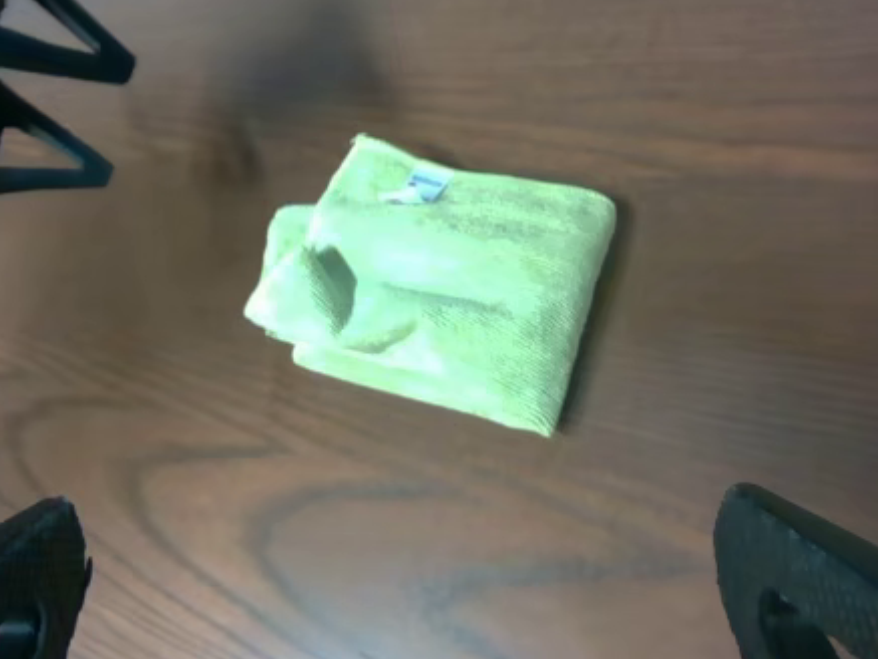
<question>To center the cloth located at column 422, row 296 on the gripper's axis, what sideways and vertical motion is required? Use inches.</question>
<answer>right: 0.6, down: 1.8</answer>
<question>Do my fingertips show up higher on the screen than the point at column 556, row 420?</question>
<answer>no</answer>
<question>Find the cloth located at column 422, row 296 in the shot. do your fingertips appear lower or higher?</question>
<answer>lower</answer>
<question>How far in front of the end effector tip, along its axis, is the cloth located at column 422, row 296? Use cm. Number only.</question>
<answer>19.3</answer>
